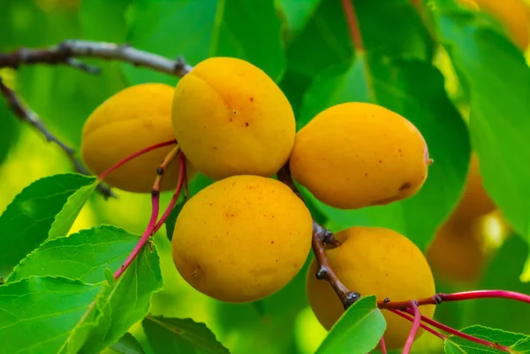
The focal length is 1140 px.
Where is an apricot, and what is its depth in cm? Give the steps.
Location: (360, 157)
Opposite edges: (291, 155), (429, 160)
Span in the image = sqrt((429 - 291)**2 + (160 - 155)**2) = 138 px
True span ~ 4.6 cm
Depth = focal length * true span / span in the image = 1140 * 4.6 / 138 = 38.0 cm
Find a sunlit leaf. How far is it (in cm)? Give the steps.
Location: (79, 255)
Opposite edges: (10, 275), (137, 242)
Span in the image = sqrt((137 - 10)**2 + (275 - 242)**2) = 131 px
True span ~ 4.1 cm
Depth = focal length * true span / span in the image = 1140 * 4.1 / 131 = 35.7 cm
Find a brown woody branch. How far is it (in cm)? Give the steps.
Location: (320, 250)
Opposite edges: (284, 165), (348, 306)
Span in the image = sqrt((348 - 284)**2 + (306 - 165)**2) = 155 px
True span ~ 5.1 cm
Depth = focal length * true span / span in the image = 1140 * 5.1 / 155 = 37.5 cm
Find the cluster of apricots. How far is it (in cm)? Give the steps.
Location: (253, 201)
Opposite edges: (100, 105), (428, 265)
Span in the image = sqrt((428 - 100)**2 + (265 - 105)**2) = 365 px
True span ~ 12.0 cm
Depth = focal length * true span / span in the image = 1140 * 12.0 / 365 = 37.5 cm
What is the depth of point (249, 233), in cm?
35.0
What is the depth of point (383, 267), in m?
0.374
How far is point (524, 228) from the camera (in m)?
0.507
